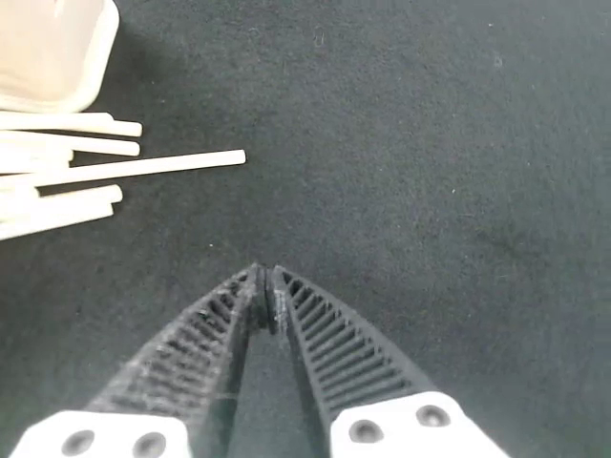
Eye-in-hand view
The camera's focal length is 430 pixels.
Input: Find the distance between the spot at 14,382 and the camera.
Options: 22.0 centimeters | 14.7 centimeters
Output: 14.7 centimeters
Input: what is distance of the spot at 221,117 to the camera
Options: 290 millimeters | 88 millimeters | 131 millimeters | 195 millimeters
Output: 195 millimeters
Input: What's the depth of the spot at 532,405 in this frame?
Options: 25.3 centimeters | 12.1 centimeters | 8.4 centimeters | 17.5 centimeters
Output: 17.5 centimeters
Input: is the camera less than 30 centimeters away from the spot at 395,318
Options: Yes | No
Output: Yes
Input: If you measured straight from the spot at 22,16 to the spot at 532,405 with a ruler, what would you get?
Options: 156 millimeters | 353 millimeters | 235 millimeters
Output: 235 millimeters
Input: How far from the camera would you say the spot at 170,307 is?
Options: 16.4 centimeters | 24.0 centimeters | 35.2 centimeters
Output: 16.4 centimeters
